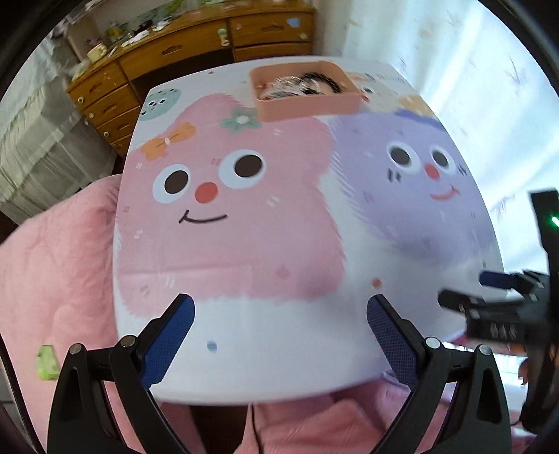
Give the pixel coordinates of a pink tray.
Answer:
[306,90]

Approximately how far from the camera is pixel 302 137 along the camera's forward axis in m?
0.307

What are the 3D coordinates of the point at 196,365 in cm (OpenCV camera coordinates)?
(-10.0, 15.9, 21.7)

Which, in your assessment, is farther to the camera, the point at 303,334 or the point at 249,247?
the point at 249,247

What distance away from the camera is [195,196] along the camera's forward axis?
281 millimetres

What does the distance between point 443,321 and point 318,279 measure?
20.0cm

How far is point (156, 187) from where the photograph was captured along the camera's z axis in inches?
11.39

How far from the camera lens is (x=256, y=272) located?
24.9 cm

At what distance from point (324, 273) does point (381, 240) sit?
0.291 feet

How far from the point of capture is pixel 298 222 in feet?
0.873

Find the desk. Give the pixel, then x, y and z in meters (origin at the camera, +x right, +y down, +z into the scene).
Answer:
[279, 367], at (0.002, 0.151, 0.217)

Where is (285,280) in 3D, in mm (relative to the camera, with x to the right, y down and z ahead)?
(8, 50, 246)

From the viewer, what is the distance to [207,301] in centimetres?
24.0

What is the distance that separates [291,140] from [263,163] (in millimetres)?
60

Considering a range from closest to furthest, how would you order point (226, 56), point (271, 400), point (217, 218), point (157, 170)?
point (271, 400) < point (217, 218) < point (157, 170) < point (226, 56)

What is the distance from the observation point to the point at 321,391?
0.205 m

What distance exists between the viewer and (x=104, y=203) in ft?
1.453

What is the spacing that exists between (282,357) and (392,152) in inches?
13.43

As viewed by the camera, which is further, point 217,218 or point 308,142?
point 308,142
